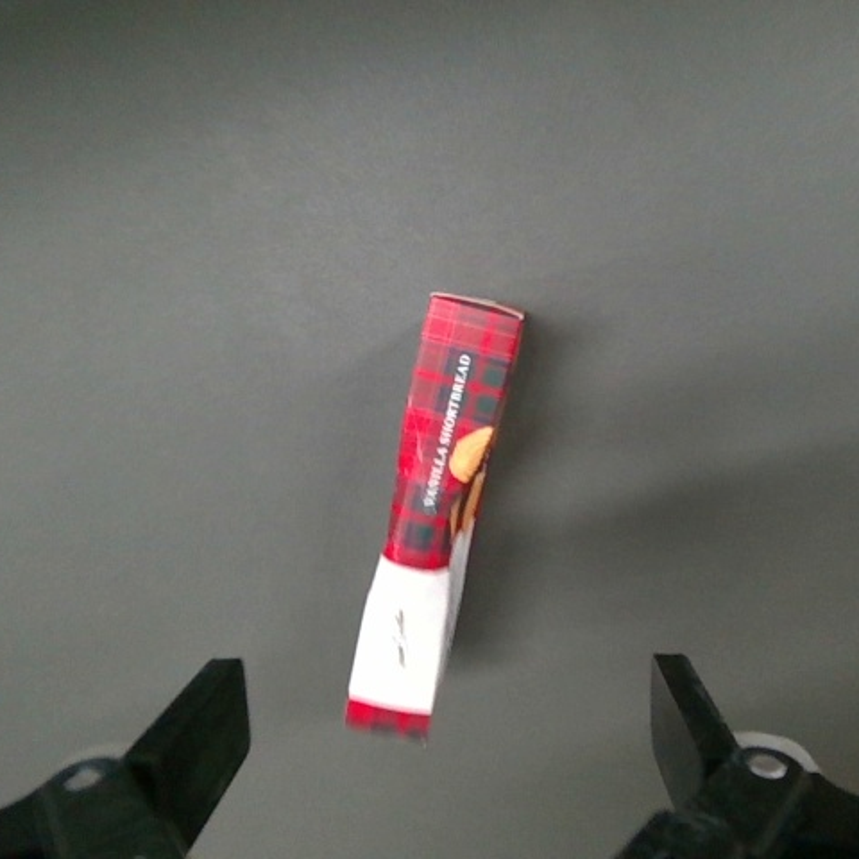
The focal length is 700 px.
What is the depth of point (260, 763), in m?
0.44
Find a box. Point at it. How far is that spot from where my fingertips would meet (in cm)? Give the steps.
Where the fingertips would meet: pixel (443, 661), depth ~ 16.3 cm
Box: pixel (448, 493), depth ~ 30.7 cm
Forward = object depth - fingertip depth = 30.7 - 16.3 = 14.4 cm
Right of the fingertips ~ -0.9 cm
Down from the fingertips ~ -2.9 cm
Straight-line distance = sqrt(forward**2 + right**2 + down**2) = sqrt(14.4**2 + (-0.9)**2 + (-2.9)**2) = 14.7 cm
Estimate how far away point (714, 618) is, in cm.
41.8
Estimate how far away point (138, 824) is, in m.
0.09
